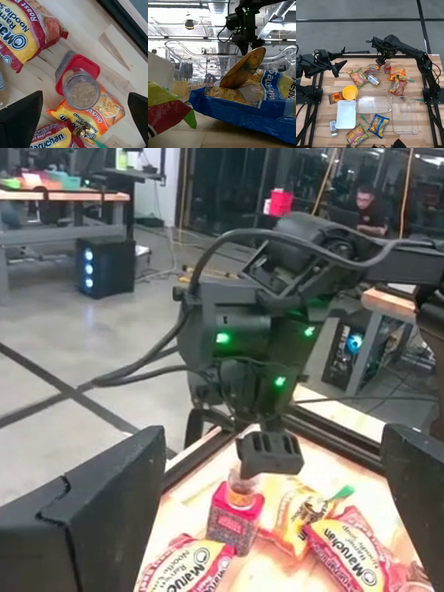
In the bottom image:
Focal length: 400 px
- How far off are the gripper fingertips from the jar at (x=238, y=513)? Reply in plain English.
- Measured at the fingertips, my distance to the jar at (x=238, y=513) is 44.0 cm.
